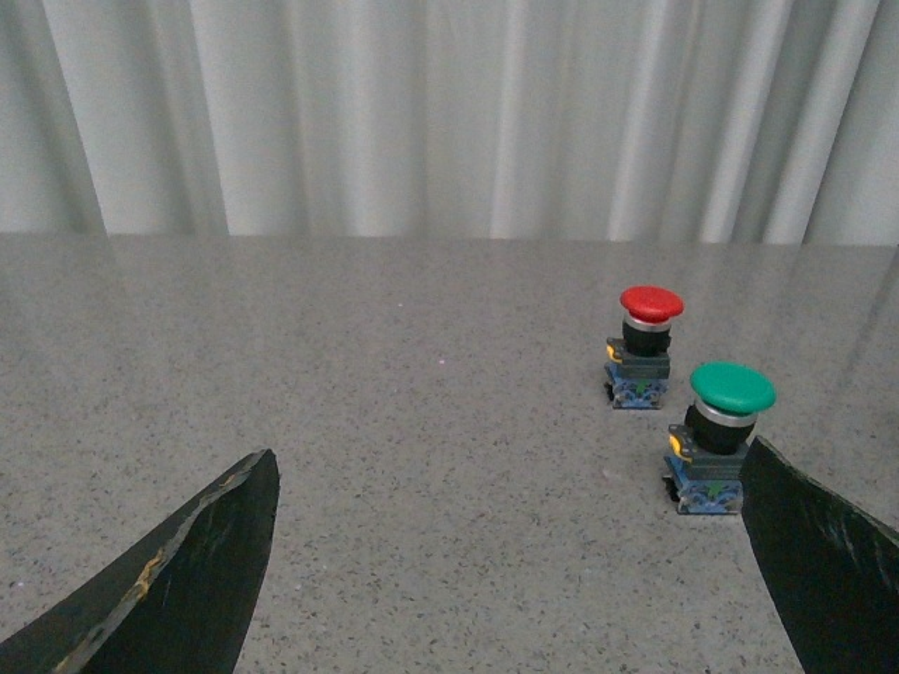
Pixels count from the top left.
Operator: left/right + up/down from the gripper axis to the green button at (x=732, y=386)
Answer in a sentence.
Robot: The sideways and vertical offset from the gripper's axis to the green button at (x=732, y=386) is 12.4 cm to the right and 7.8 cm down.
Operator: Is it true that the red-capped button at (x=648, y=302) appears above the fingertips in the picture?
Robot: Yes.
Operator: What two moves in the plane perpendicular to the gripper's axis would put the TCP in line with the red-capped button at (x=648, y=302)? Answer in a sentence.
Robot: To line the gripper up with the red-capped button at (x=648, y=302) in its own frame, it should move 11.3 cm to the right and 7.9 cm down.
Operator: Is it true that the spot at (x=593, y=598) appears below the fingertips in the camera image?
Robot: Yes.
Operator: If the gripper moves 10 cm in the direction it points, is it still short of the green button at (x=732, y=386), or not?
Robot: Yes
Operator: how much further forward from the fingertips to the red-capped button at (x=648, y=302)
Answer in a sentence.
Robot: Ignoring sideways offset, the red-capped button at (x=648, y=302) is ahead of the fingertips along the tool axis by 23.1 cm.
